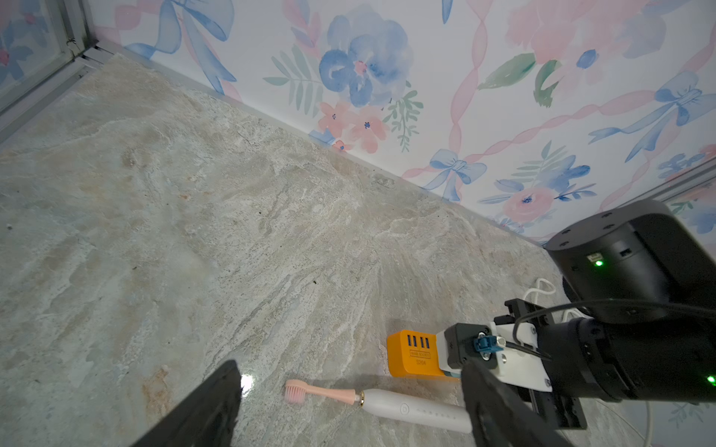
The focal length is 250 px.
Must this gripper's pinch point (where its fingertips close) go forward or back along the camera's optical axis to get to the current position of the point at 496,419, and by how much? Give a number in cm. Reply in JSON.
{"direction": "back", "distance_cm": 2.2}

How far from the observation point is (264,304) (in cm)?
29.2

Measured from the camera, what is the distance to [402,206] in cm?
52.1

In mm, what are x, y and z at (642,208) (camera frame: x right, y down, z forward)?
(197, -12, 170)

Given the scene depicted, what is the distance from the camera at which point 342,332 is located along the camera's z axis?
32.1cm

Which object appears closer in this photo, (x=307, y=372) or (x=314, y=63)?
(x=307, y=372)

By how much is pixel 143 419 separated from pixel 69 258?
0.498ft

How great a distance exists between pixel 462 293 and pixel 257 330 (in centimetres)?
37.4

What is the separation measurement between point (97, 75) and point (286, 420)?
18.29 inches

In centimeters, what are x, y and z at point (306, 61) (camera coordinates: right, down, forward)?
(-7.7, -25.6, 41.2)

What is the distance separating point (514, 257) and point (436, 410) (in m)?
0.497

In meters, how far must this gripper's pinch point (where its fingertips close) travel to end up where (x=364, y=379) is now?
0.244

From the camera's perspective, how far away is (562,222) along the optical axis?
0.747 m

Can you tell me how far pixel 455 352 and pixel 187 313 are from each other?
0.257m

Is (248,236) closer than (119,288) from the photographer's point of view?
No

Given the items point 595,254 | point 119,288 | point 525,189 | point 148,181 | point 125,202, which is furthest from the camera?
point 525,189

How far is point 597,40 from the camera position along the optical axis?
0.400 metres

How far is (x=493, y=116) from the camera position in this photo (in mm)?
494

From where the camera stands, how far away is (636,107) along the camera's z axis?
1.585 feet

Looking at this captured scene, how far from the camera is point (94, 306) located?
0.726 feet

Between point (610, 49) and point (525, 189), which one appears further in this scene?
point (525, 189)

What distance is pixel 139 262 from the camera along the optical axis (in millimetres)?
253

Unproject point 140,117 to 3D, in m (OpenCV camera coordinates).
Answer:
(-0.282, -0.138, 0.332)

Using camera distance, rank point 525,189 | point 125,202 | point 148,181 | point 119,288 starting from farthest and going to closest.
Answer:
1. point 525,189
2. point 148,181
3. point 125,202
4. point 119,288

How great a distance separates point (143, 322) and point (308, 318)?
0.161m

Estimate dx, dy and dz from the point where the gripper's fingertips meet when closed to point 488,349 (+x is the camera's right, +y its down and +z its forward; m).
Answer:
(0.114, 0.046, 0.116)

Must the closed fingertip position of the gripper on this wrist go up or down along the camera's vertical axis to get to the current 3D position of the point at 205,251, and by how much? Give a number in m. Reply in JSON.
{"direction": "up", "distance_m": 0.025}
